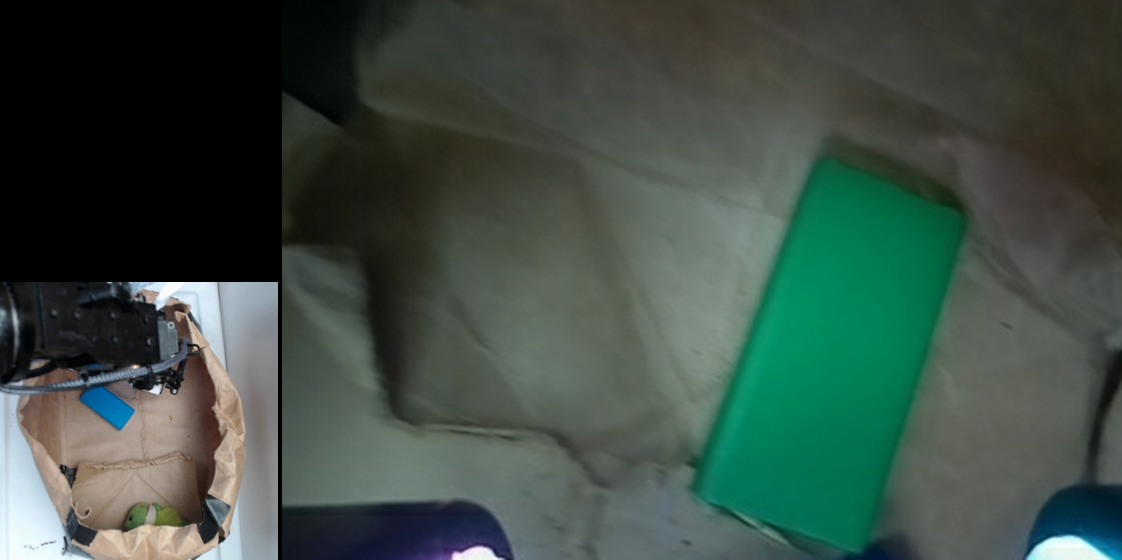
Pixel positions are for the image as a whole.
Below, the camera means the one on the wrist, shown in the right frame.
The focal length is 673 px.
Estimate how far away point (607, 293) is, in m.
0.129
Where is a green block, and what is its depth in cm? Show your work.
Location: (834, 356)
Opposite edges: (772, 529), (904, 190)
Apparent size = √((904 - 772)² + (529 - 190)²) = 364 px
True size ≈ 6.4 cm
Distance from the camera = focal length · true size / apparent size = 673 · 6.4 / 364 = 11.8 cm
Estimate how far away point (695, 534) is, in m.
0.127
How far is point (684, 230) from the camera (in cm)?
13.4
